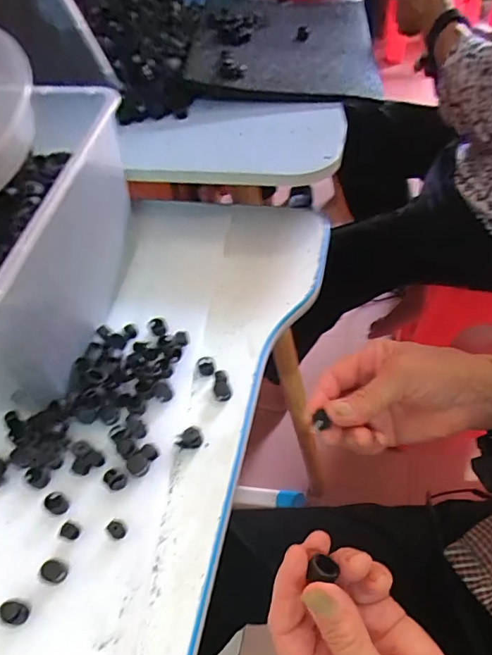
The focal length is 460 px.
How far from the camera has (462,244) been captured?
2.213 feet

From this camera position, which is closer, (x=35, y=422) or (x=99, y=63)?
(x=35, y=422)

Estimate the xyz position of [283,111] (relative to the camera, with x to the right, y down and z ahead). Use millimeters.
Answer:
(58, -249, 646)

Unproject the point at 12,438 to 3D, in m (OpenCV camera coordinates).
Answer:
(-0.192, 0.103, 0.410)

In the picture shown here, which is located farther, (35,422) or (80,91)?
(80,91)

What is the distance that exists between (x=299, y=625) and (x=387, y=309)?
955 mm

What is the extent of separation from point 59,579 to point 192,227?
418mm

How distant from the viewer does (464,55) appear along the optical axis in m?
0.640

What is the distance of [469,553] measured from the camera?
36.0 centimetres

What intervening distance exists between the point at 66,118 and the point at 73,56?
19.1 cm

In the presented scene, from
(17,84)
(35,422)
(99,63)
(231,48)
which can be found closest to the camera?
(35,422)

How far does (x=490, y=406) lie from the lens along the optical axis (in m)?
0.302

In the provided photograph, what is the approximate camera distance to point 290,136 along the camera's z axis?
610mm

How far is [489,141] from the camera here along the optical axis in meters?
0.621

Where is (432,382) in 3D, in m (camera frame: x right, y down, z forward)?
(0.127, 0.040, 0.292)

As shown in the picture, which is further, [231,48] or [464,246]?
[231,48]

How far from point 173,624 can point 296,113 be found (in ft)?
1.924

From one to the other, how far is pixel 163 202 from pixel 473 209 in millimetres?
417

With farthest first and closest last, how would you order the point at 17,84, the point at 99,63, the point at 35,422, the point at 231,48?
the point at 231,48, the point at 99,63, the point at 17,84, the point at 35,422

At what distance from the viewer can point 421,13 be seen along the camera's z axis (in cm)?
76.2

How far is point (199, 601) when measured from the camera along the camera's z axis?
30.8cm

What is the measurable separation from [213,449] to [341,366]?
0.137 metres

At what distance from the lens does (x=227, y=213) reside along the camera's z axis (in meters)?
0.635
